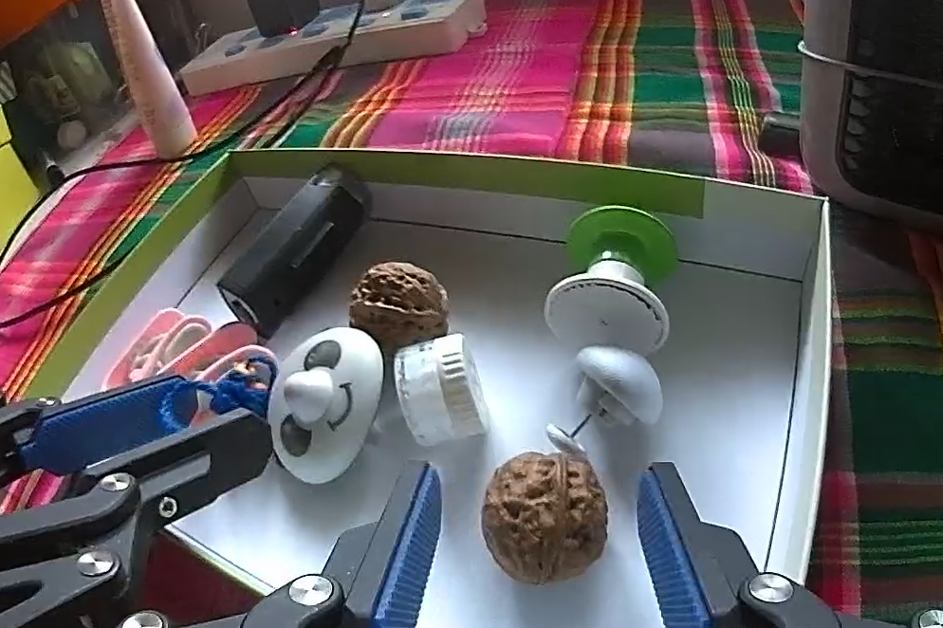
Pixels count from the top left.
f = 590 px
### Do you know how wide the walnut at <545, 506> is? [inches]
1.1 in

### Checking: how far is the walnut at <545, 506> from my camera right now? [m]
0.119 m

